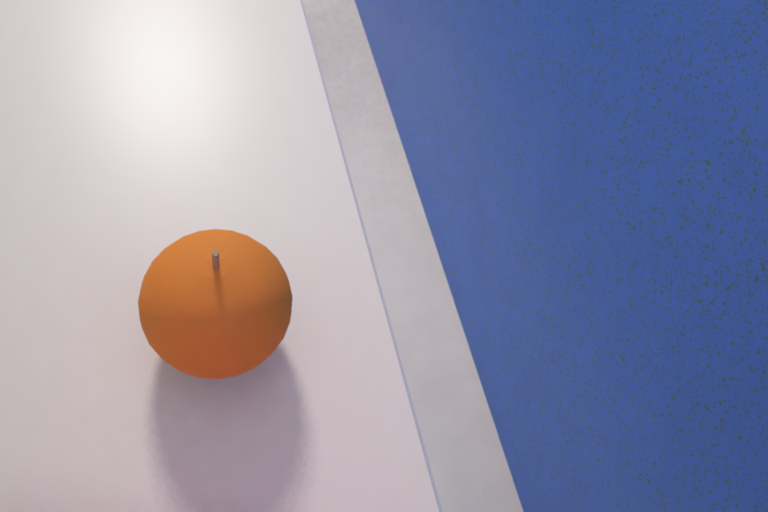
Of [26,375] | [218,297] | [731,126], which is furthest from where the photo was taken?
[731,126]

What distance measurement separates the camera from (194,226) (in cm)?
32.9

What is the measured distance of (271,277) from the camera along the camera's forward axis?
0.873 feet

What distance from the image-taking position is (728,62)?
502 millimetres

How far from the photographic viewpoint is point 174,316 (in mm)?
251

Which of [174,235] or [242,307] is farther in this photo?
[174,235]

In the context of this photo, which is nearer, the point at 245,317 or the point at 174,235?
the point at 245,317

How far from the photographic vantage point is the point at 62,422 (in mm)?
270

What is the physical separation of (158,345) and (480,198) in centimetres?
71.5

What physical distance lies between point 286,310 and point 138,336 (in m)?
0.071

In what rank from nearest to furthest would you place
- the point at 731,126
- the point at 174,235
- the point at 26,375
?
the point at 26,375 → the point at 174,235 → the point at 731,126

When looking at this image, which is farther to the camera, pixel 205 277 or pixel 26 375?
pixel 26 375

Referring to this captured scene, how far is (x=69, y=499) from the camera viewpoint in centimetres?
25.6

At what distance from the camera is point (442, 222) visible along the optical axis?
1.074 meters

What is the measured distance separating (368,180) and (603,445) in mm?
608

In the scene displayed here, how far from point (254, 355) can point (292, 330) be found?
0.046m

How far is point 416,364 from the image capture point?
3.268 ft

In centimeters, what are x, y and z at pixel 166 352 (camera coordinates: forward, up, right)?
(25.9, -3.6, -8.1)

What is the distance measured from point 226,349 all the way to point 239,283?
2.5 cm

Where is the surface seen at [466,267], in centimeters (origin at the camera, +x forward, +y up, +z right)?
(100.6, -1.7, 11.9)

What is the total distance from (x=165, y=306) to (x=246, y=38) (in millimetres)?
210

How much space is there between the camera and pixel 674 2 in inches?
21.53

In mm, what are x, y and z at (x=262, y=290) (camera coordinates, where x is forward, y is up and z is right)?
(260, -13, -46)
